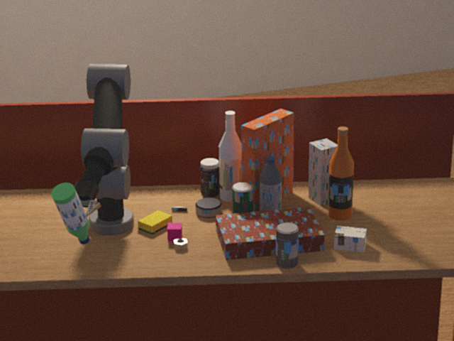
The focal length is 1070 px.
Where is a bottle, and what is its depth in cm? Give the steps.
Pixel: (341, 180)
Edge pixels: (340, 220), (342, 126)
Size in the image = sqrt((342 - 340)^2 + (220 - 126)^2) = 94 px
Actual size ≈ 30.9 cm
Distance = focal length * actual size / size in the image = 1070 * 30.9 / 94 = 351.7 cm
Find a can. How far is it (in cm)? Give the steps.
Pixel: (242, 197)
Edge pixels: (242, 182), (242, 212)
Size in the image = 212 - 182 = 30 px
Actual size ≈ 9.4 cm
Distance = focal length * actual size / size in the image = 1070 * 9.4 / 30 = 335.3 cm
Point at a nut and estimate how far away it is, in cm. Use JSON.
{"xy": [180, 244], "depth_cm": 325.5}
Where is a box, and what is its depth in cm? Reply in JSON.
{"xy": [266, 144], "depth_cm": 343.8}
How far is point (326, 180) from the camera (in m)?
3.50
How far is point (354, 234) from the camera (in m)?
3.23
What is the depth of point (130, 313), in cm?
405.4
